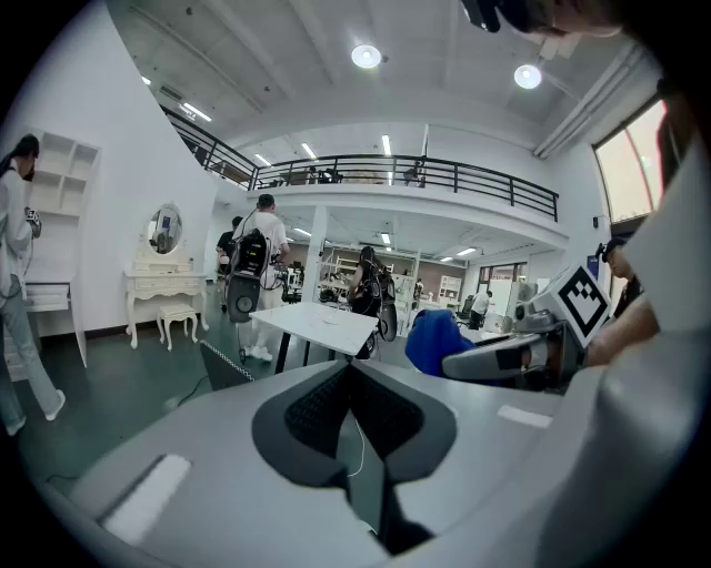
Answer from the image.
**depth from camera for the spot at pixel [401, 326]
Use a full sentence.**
From the lens, the spot at pixel [401, 326] is about 3.27 m away.

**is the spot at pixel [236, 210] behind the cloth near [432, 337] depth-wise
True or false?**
true

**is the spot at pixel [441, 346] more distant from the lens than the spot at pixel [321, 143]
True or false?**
false

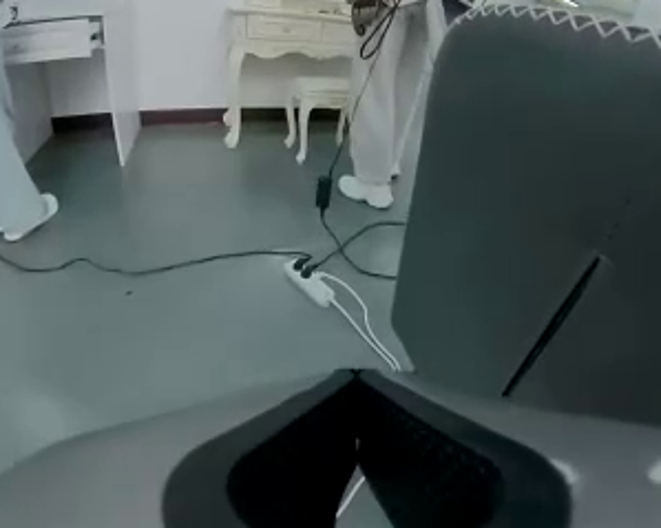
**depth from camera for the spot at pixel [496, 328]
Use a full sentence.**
From the lens, the spot at pixel [496, 328] is about 0.20 m away.

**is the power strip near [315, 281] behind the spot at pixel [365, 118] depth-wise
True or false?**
false

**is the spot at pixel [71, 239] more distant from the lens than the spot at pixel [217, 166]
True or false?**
false

